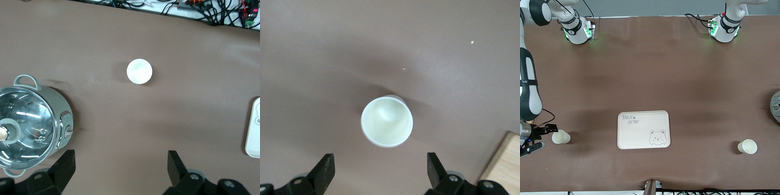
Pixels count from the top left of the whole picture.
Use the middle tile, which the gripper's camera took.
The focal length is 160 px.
### Is the wooden board at (504, 162) leftwards compared to the claw? Reply YES or NO.
NO

### Tool tip moves 60mm along its heading. Still short of the wooden board at (504, 162) afterwards? Reply YES or NO.
YES

